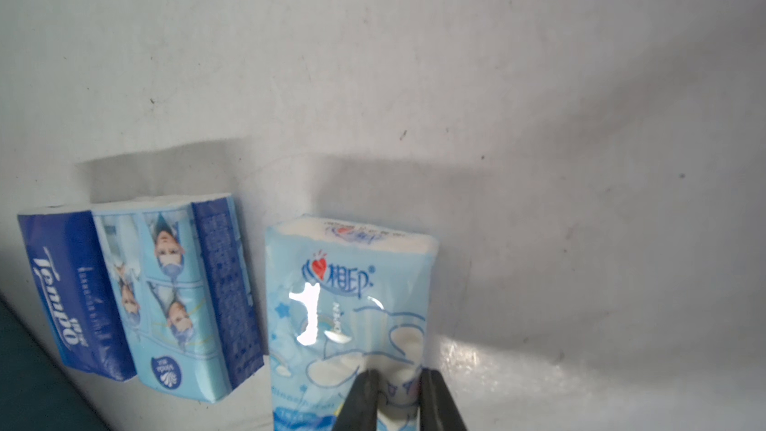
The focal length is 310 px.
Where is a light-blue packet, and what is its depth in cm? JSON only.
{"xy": [171, 300], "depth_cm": 11.2}
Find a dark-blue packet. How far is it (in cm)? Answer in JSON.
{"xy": [67, 291], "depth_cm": 13.1}
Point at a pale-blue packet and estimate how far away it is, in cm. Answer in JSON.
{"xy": [348, 300], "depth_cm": 8.5}
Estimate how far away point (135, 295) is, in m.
0.12
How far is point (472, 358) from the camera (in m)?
0.11
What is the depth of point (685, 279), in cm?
8.3
